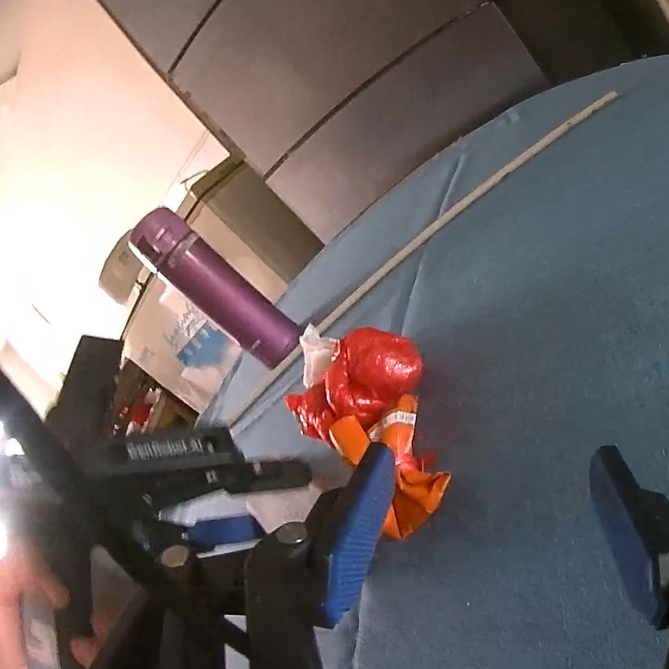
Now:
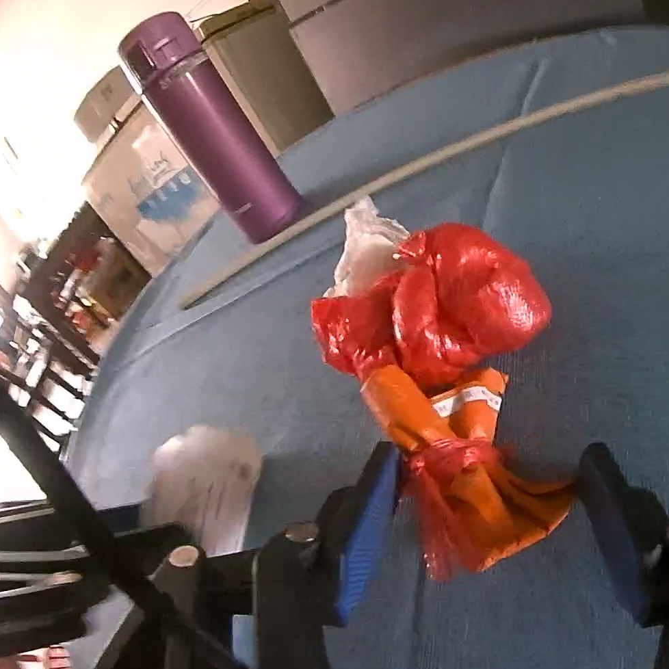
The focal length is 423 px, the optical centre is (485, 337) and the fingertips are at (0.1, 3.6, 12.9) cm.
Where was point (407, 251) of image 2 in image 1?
[335, 353]
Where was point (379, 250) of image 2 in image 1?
[324, 357]
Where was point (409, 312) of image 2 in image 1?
[332, 387]
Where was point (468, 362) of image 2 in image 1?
[374, 407]
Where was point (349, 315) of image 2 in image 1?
[306, 399]
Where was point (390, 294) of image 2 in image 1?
[325, 380]
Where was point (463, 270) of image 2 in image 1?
[360, 353]
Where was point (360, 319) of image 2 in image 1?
[311, 400]
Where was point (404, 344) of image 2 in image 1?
[333, 406]
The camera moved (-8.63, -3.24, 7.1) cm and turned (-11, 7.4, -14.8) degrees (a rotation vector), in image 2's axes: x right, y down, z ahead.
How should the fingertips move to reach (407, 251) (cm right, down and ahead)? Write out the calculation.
In image 1: (335, 353)
Lens distortion: small
With the camera's turn undone = (335, 353) rotated by (11, -7.4, 14.8) degrees = (279, 221)
Disparity in x = 279 - 407 = -128 px
Pixels from centre = 279 - 485 = -206 px
Depth = (focal length * move right - pixels from centre * move ahead) / disparity = (423 * (-8.63) - (-206) * 7.1) / (-128) = (-3650.49 - (-1462.6)) / (-128) = -2187.89 / (-128) = 17.1 cm
Right of the camera = (x - centre x) * depth / focal length = (407 - 485) * 17.1 / 423 = -3.2 cm
Down from the camera = (y - centre y) * depth / focal length = (251 - 337) * 17.1 / 423 = -3.5 cm
From the fingertips = (right, down, depth) - fingertips = (-3.2, -3.5, 17.1) - (0.1, 3.6, 12.9) = (-3.3, -7.1, 4.2) cm
Between the fingers? no
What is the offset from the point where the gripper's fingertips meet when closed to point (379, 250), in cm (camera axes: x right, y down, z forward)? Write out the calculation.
In image 1: (324, 357)
Lens distortion: small
With the camera's turn undone = (324, 357) rotated by (11, -7.4, 14.8) degrees = (266, 222)
Disparity in x = 266 - 379 = -113 px
Pixels from centre = 266 - 485 = -219 px
Depth = (focal length * move right - pixels from centre * move ahead) / disparity = (423 * (-8.63) - (-219) * 7.1) / (-113) = (-3650.49 - (-1554.9)) / (-113) = -2095.59 / (-113) = 18.5 cm
Right of the camera ~ -4.8 cm
Down from the camera ~ -4.0 cm
From the fingertips = (right, down, depth) - fingertips = (-4.8, -4.0, 18.5) - (0.1, 3.6, 12.9) = (-4.9, -7.6, 5.6) cm
Between the fingers? no
